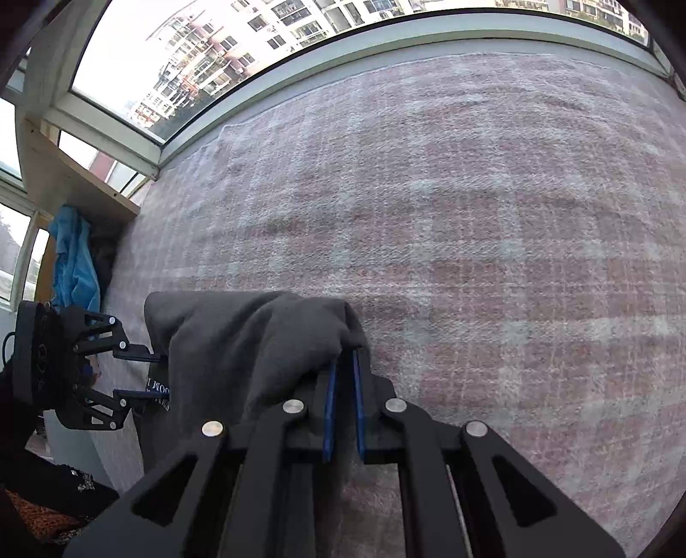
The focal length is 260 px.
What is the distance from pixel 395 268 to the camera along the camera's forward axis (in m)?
0.150

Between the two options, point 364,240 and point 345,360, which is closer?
point 345,360

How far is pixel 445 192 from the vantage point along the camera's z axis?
0.480 ft

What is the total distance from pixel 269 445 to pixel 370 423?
0.102 ft

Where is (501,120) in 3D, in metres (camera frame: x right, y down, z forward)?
(0.114, -0.119, 0.135)

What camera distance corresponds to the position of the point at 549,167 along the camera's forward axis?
112mm

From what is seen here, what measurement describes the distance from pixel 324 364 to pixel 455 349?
0.211 feet

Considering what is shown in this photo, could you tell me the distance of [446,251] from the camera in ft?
0.447

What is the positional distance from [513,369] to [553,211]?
0.088m

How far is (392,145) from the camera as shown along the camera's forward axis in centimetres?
17.8

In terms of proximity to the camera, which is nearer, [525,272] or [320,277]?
[525,272]

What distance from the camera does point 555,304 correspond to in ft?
0.320

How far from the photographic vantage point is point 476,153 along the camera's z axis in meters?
0.141

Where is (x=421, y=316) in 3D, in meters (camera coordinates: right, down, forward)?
(0.041, 0.015, 0.134)

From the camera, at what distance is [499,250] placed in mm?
120

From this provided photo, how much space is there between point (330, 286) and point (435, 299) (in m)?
0.068

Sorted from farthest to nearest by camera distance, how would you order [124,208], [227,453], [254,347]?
[124,208], [254,347], [227,453]

